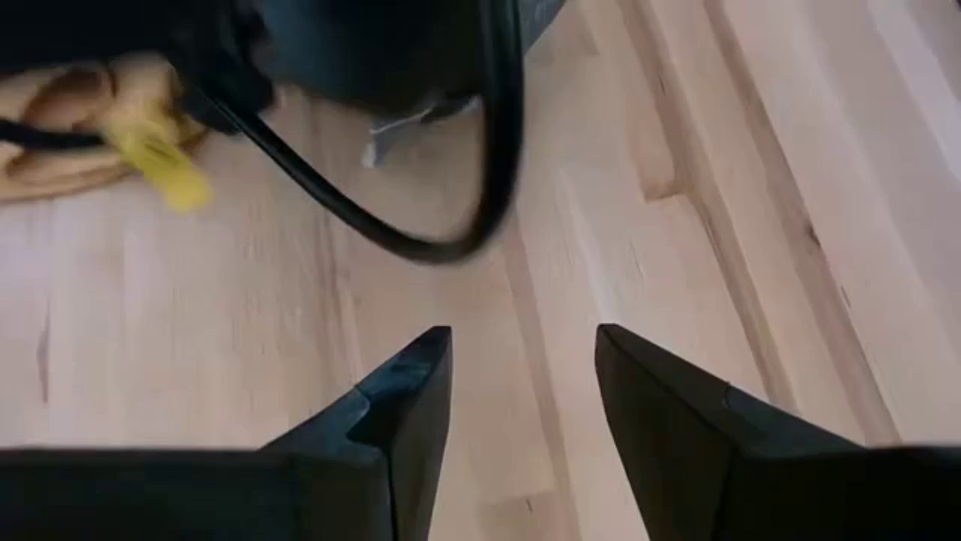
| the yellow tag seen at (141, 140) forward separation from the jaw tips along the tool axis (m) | 0.196 |
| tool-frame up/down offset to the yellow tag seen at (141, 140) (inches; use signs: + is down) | -1.0 |
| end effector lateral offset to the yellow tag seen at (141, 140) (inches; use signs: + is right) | -8.3 |
